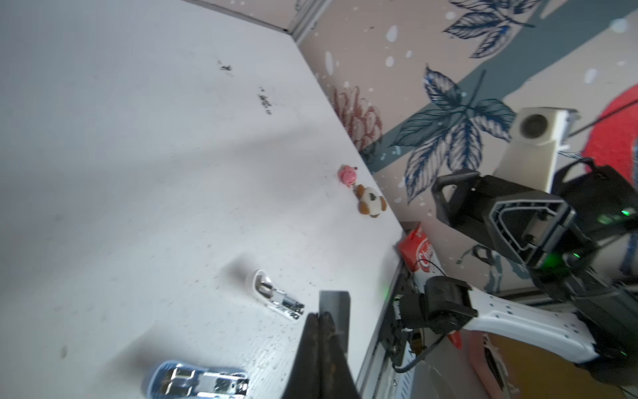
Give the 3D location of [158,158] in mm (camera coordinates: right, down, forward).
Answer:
(-203, -42, 286)

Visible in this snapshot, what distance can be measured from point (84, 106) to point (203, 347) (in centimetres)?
28.4

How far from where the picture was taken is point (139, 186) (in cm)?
26.0

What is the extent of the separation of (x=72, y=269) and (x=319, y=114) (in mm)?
555

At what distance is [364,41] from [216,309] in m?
0.71

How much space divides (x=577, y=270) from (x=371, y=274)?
1.027 feet

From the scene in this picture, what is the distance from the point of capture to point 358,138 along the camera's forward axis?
2.479 ft

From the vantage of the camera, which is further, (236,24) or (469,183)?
(236,24)

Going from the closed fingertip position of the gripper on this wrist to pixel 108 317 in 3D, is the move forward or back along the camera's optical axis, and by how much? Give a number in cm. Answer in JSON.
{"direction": "forward", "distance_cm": 10.9}

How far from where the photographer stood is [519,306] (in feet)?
1.33

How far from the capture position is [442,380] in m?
0.52

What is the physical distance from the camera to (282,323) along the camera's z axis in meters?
0.32

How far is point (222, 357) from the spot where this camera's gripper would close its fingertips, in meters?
0.22

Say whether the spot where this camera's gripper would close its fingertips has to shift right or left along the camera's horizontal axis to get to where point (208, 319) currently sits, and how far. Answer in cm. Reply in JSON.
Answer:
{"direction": "left", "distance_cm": 12.4}

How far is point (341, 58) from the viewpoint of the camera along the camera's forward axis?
27.54 inches

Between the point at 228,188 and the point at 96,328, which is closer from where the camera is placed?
the point at 96,328

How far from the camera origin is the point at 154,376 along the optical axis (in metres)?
0.18

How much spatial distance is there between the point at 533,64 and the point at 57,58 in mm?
795

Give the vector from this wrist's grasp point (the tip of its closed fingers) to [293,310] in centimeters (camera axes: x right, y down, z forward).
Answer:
(-3.3, 10.3, 22.5)

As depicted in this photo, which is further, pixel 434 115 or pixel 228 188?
pixel 434 115

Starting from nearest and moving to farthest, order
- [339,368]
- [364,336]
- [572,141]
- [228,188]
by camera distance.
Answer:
[339,368], [228,188], [364,336], [572,141]

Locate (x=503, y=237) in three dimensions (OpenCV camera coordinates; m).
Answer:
(0.163, 0.036, 0.196)

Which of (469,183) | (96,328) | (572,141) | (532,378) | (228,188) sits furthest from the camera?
(532,378)

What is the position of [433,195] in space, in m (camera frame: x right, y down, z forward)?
(0.122, 0.001, 0.235)

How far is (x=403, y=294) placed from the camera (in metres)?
0.54

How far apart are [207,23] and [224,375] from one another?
0.56m

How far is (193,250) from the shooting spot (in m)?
0.27
